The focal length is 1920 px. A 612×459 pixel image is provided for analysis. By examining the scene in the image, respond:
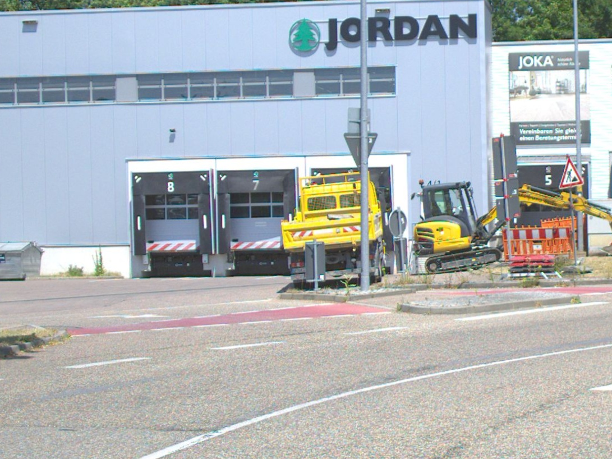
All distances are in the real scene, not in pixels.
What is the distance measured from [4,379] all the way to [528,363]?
5540 mm

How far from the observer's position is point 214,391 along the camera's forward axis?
17.3m

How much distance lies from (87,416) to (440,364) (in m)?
5.83

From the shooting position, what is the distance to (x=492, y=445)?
42.7 feet

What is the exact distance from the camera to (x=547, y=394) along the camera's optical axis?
1683 centimetres

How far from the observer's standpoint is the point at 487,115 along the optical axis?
79.2m

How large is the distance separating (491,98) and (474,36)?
2.62 meters

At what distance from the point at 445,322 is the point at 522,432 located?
42.4ft

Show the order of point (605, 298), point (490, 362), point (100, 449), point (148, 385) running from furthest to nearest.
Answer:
point (605, 298)
point (490, 362)
point (148, 385)
point (100, 449)

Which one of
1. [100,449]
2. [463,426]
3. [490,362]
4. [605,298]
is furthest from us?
[605,298]

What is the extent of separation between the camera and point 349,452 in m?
12.7

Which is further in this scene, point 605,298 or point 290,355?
point 605,298

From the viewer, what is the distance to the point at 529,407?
15.7m

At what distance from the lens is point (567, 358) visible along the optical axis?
68.8 ft

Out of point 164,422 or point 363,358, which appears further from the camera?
point 363,358

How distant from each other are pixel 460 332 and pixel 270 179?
55290 millimetres

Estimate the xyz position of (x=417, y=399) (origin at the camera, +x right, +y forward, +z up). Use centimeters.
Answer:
(96, 1647, -145)

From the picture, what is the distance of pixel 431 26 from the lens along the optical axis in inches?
3128

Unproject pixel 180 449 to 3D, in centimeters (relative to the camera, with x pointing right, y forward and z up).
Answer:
(-86, 1314, -149)

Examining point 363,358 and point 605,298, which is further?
point 605,298

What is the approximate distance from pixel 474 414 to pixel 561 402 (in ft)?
4.11

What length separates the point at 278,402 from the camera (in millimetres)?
16242

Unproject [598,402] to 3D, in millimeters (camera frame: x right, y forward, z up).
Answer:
(2458, 16071, -1439)
